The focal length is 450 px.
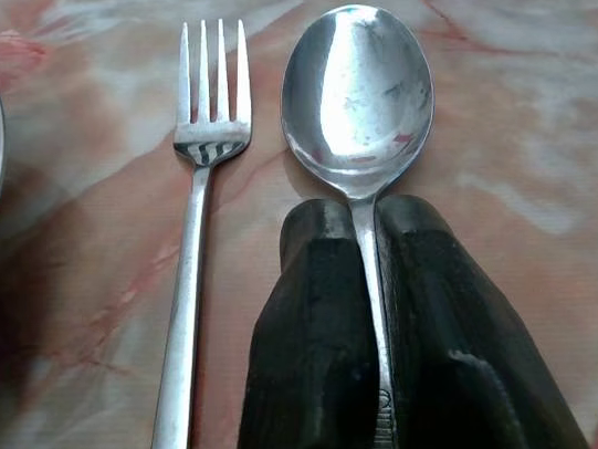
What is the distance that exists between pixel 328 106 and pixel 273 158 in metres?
0.022

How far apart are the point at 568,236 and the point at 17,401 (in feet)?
0.433

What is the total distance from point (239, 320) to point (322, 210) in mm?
31

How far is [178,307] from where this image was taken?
9.9cm

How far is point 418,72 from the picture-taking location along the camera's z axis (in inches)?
5.07

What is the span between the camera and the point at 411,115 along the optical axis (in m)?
0.128

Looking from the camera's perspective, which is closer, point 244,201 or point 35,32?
point 244,201

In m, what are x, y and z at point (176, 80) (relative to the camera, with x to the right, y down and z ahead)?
(-0.043, -0.051, 0.156)

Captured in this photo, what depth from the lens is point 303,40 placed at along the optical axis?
13.4cm

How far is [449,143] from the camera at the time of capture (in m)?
0.131

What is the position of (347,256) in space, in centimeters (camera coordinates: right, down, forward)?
(0.9, 0.6, 8.2)

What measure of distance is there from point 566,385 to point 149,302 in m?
0.091

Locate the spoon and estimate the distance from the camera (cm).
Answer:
[357,93], 12.8 cm

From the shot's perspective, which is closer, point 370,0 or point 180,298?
point 180,298

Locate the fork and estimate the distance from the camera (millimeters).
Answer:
[197, 233], 110 millimeters

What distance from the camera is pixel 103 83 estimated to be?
156mm

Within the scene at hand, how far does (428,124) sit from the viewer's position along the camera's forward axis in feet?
0.421

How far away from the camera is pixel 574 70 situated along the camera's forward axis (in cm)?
15.5

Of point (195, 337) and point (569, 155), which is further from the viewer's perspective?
point (569, 155)
